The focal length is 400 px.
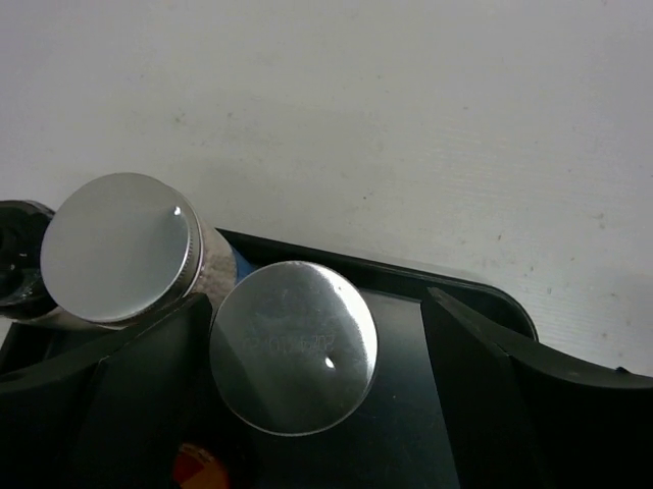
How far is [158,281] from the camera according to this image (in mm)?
141

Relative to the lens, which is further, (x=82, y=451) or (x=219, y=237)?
(x=219, y=237)

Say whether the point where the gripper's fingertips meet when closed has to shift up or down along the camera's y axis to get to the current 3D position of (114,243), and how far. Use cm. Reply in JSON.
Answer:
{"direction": "up", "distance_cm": 2.1}

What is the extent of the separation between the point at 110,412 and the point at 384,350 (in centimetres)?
21.2

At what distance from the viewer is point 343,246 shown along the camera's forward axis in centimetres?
29.7

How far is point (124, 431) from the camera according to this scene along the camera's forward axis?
0.09 meters

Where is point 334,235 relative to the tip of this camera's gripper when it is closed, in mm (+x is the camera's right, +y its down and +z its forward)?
(9, -28, 150)

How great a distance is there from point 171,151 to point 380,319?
213 mm

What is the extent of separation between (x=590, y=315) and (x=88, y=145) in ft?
1.34

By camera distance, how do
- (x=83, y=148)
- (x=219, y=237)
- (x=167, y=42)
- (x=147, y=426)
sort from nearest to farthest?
1. (x=147, y=426)
2. (x=219, y=237)
3. (x=83, y=148)
4. (x=167, y=42)

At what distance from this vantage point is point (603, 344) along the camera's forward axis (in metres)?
0.27

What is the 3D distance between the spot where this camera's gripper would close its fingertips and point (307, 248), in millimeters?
125

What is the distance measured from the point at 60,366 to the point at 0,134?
36.2 cm

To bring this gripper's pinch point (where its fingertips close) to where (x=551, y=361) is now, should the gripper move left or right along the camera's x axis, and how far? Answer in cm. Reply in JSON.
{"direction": "right", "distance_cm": 5.0}

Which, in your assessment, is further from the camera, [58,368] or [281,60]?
[281,60]

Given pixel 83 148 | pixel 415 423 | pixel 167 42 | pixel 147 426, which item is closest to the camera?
pixel 147 426

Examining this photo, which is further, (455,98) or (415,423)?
(455,98)

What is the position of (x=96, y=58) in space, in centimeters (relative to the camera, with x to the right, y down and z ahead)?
(-20.8, -17.1, 35.6)

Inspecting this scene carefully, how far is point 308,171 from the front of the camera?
1.034 feet

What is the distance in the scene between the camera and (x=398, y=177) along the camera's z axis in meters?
0.31

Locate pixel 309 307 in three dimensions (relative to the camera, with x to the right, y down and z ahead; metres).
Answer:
(-0.006, 0.018, 0.120)

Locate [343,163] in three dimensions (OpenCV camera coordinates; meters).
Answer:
(0.012, -0.066, 0.316)

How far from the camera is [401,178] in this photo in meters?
0.31

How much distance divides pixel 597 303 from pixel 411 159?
6.58 inches

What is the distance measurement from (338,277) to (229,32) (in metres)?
0.33

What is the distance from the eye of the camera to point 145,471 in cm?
9.7

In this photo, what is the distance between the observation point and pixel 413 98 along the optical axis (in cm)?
33.0
